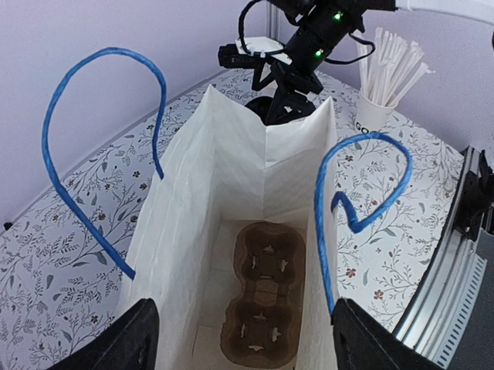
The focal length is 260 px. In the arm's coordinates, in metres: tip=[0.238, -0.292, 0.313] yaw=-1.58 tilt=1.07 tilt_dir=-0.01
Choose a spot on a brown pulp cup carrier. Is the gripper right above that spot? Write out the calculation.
Brown pulp cup carrier: pixel (261, 327)
Where the gripper would land: (247, 338)
Error right in the image ≈ 0.021 m
Error up in the image ≈ 0.018 m
Image right, in the arm's axes = (cos(yaw), sin(yaw)) = (cos(-1.58), sin(-1.58)) = (-0.009, -1.000)
Image up, in the arm's axes = (-sin(yaw), cos(yaw)) = (1.000, -0.009)
Move = error right · image right + error up · image up = 0.021 · (-0.009, -1.000) + 0.018 · (1.000, -0.009) = (0.018, -0.021) m
Target = tip + move = (0.238, -0.292) + (0.018, -0.021) = (0.256, -0.313) m
Length of the move = √(0.018² + (-0.021)²) = 0.028 m
Lined up (within 0.02 m)? 0.028 ≥ 0.02, so no
